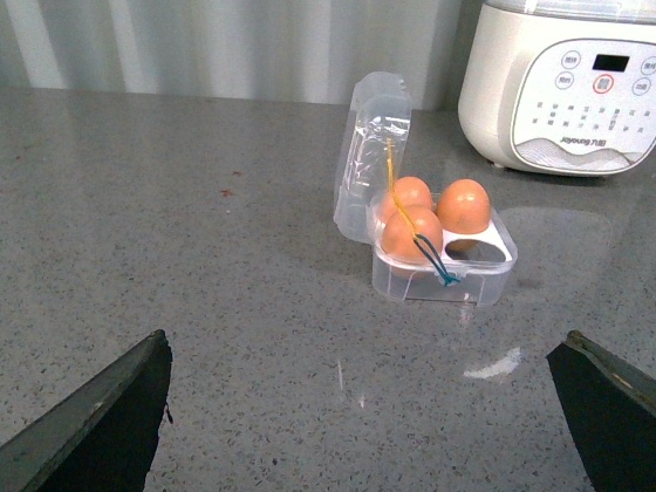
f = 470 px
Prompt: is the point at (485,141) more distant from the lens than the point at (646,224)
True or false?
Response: true

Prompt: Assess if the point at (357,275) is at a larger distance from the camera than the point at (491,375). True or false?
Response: true

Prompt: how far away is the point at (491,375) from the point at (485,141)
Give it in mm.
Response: Roughly 334mm.

